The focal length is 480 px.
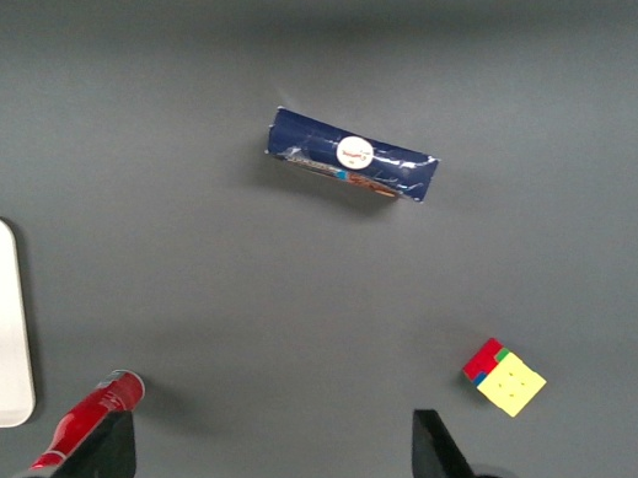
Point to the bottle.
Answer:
(87, 422)

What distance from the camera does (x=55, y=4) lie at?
1.677 ft

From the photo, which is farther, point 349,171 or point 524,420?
point 524,420

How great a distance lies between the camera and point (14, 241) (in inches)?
21.46

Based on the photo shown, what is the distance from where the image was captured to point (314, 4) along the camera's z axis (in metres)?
0.522

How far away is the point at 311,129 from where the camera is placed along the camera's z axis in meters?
0.448

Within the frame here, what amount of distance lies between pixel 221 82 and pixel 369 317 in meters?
0.317

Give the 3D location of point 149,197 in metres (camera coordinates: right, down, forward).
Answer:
(-0.198, -0.049, 0.545)

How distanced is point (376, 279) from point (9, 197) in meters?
0.442

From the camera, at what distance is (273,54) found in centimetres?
52.6

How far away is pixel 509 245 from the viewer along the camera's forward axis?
21.95 inches

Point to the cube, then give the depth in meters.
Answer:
(504,377), 0.526 meters

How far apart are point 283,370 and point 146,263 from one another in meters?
0.209

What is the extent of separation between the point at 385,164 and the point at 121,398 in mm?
369

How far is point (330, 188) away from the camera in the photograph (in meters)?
0.543

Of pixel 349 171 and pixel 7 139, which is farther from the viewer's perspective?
pixel 7 139

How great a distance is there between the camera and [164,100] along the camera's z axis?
0.527 meters

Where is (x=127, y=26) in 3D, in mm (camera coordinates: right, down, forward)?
(-211, -234, 517)
